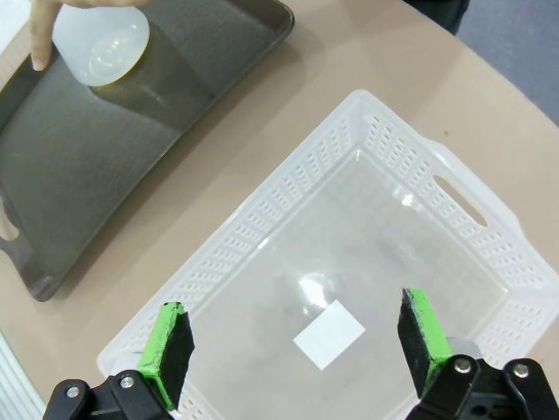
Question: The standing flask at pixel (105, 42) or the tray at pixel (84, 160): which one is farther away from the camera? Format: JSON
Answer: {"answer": "tray"}

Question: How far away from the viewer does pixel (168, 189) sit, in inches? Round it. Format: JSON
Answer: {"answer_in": 14}

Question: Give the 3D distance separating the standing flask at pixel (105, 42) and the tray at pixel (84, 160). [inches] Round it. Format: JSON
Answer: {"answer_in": 5}

